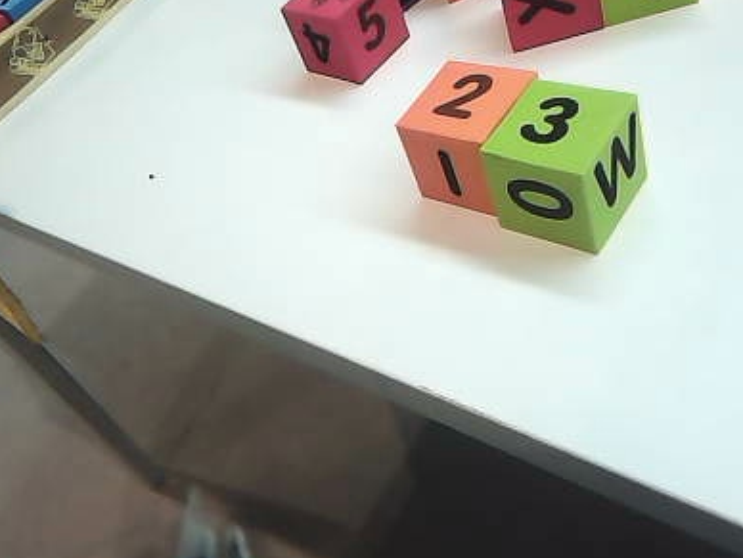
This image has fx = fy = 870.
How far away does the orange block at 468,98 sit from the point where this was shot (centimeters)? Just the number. 41.0
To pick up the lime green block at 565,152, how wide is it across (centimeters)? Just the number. 7.4
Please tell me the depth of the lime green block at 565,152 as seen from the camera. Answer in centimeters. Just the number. 36.4
